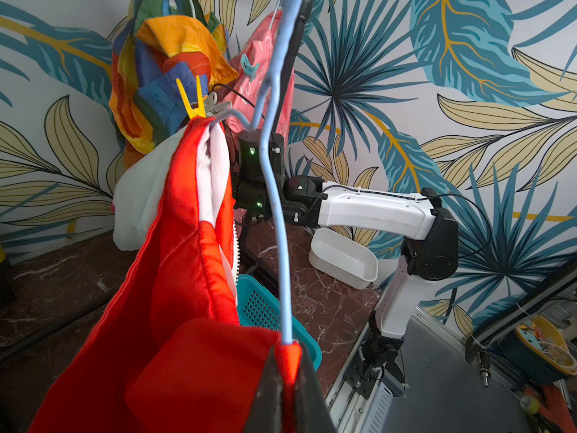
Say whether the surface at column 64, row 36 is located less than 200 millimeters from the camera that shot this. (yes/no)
No.
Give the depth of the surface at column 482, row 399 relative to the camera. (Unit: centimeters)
Approximately 67.4 centimeters.
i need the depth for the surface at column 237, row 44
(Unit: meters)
Approximately 0.758 meters.
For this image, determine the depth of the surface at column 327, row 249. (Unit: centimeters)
Approximately 92.4 centimeters.
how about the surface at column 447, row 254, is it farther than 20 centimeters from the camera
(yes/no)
Yes.
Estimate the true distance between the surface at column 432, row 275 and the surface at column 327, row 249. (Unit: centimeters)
Approximately 50.6 centimeters.
